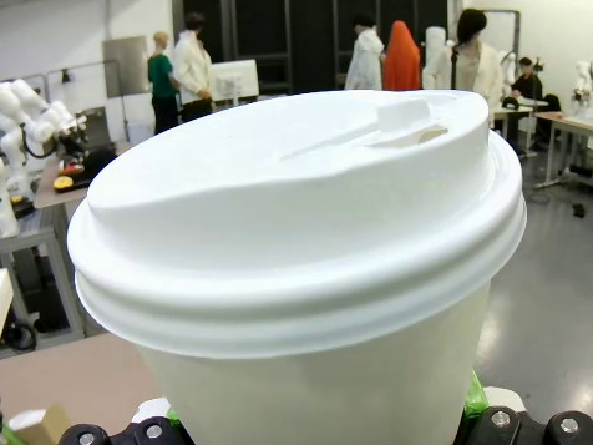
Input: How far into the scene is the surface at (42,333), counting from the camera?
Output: 272 centimetres
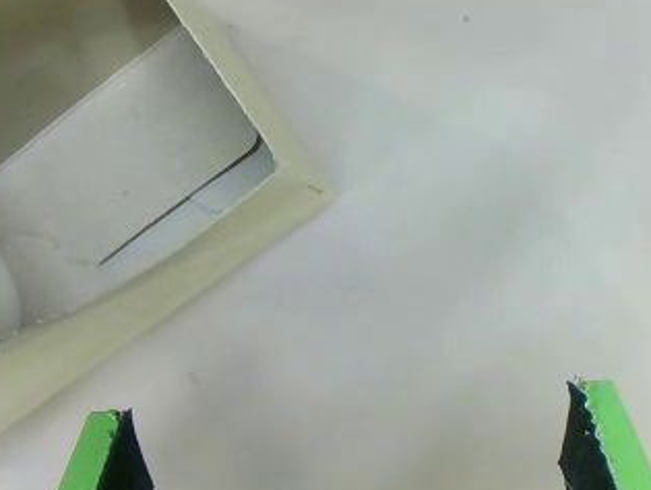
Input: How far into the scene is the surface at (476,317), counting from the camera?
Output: 23 centimetres
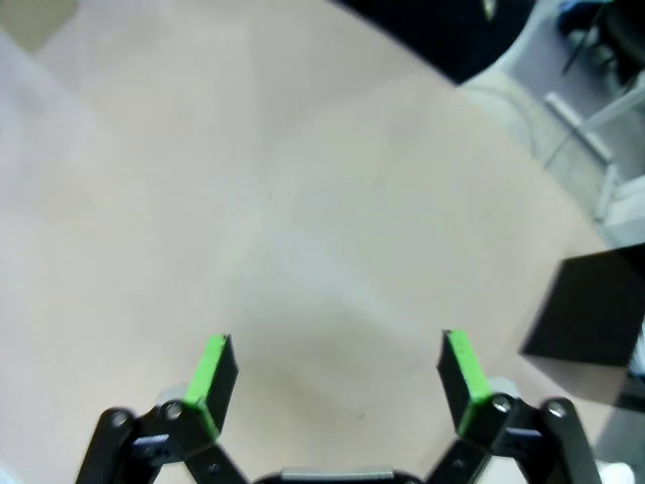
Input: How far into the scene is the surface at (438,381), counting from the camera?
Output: 31 centimetres
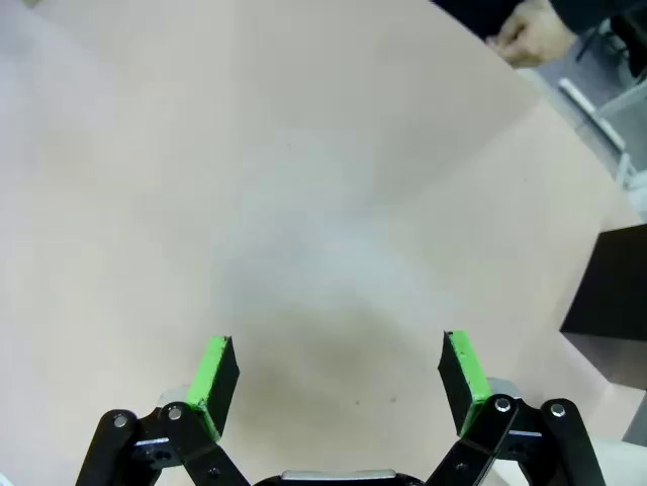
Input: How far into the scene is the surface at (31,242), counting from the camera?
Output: 22 centimetres
